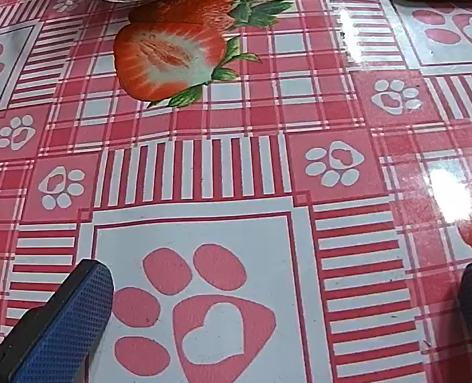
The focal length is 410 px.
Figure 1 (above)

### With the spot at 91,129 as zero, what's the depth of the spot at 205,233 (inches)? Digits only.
-1.1

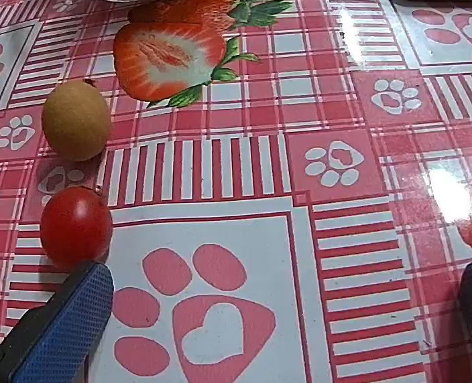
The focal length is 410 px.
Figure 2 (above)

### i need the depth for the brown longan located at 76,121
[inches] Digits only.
4.9

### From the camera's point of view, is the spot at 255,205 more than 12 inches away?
No.

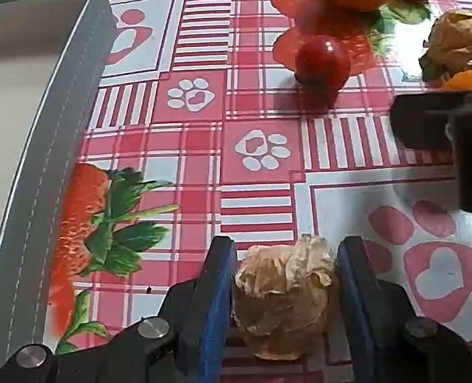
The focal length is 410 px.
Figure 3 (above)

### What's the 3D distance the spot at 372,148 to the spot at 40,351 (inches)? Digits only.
5.0

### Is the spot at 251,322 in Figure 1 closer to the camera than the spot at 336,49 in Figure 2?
Yes.

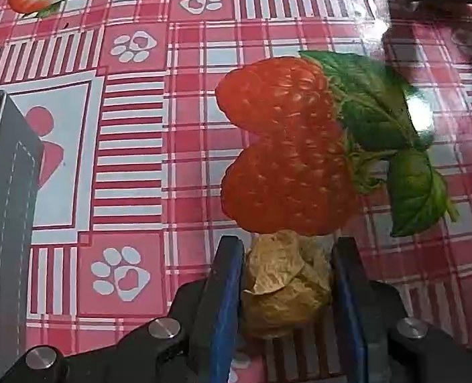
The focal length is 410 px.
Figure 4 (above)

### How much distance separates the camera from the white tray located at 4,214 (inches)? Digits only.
4.5

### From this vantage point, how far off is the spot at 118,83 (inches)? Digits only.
6.2

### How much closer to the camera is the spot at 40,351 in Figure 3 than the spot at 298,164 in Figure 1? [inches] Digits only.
2.4

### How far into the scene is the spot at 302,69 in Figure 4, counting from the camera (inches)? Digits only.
6.2

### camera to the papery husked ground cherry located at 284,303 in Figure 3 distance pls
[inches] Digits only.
4.1

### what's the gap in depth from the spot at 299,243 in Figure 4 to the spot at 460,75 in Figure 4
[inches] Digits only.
1.9

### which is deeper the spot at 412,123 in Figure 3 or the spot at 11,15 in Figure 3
spot at 11,15 in Figure 3

